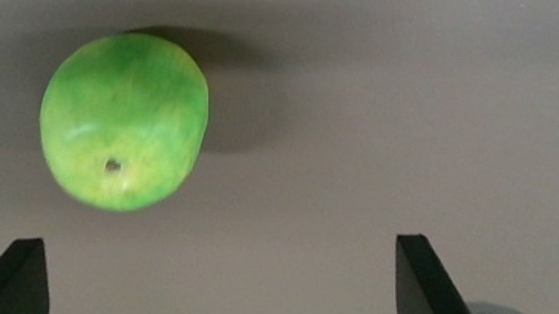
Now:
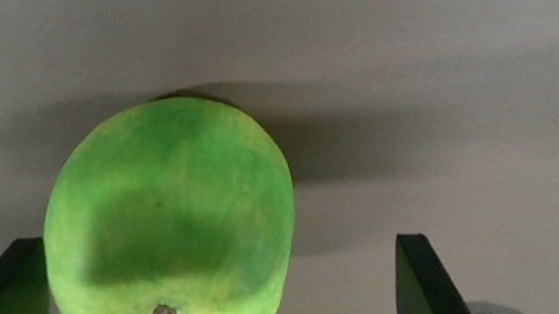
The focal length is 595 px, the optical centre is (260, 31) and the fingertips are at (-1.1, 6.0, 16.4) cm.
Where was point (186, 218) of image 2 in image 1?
[130, 107]
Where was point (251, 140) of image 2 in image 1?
[181, 65]
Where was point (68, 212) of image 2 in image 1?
[57, 98]
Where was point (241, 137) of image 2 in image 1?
[174, 63]
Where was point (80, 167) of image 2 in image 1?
[67, 71]
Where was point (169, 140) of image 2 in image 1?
[126, 59]
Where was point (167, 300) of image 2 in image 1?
[115, 157]
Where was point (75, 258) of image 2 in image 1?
[60, 126]
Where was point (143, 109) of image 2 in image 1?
[112, 38]
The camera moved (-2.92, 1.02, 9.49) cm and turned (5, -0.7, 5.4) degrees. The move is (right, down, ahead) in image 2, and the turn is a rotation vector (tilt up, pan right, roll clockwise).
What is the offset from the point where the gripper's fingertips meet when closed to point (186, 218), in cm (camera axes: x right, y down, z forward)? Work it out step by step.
Same point in image 1: (130, 107)
Lens distortion: small
Without the rotation = (130, 107) rotated by (-5, 0.7, -5.4) degrees = (146, 172)
Disparity in y = 172 - 218 = -46 px
Pixels from centre = 172 - 31 = 141 px
Depth = (focal length * move down - pixels from centre * move ahead) / disparity = (595 * 1.02 - 141 * 9.49) / (-46) = (606.9 - 1338.09) / (-46) = -731.19 / (-46) = 15.9 cm
Right of the camera = (x - centre x) * depth / focal length = (186 - 260) * 15.9 / 595 = -2.0 cm
Down from the camera = (y - centre y) * depth / focal length = (218 - 31) * 15.9 / 595 = 5.0 cm
From the fingertips = (right, down, depth) - fingertips = (-2.0, 5.0, 15.9) - (-1.1, 6.0, 16.4) = (-0.9, -1.0, -0.5) cm
Between the fingers? maybe
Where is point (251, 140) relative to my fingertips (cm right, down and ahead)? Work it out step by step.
Same point in image 1: (181, 65)
Lens distortion: small
Without the rotation = (181, 65) rotated by (-5, 0.7, -5.4) degrees = (194, 124)
Disparity in x = 194 - 251 = -57 px
Pixels from centre = 194 - 260 = -66 px
Depth = (focal length * move right - pixels from centre * move ahead) / disparity = (595 * (-2.92) - (-66) * 9.49) / (-57) = (-1737.4 - (-626.34)) / (-57) = -1111.06 / (-57) = 19.5 cm
Right of the camera = (x - centre x) * depth / focal length = (251 - 260) * 19.5 / 595 = -0.3 cm
Down from the camera = (y - centre y) * depth / focal length = (140 - 31) * 19.5 / 595 = 3.6 cm
From the fingertips = (right, down, depth) - fingertips = (-0.3, 3.6, 19.5) - (-1.1, 6.0, 16.4) = (0.8, -2.4, 3.1) cm
Between the fingers? no
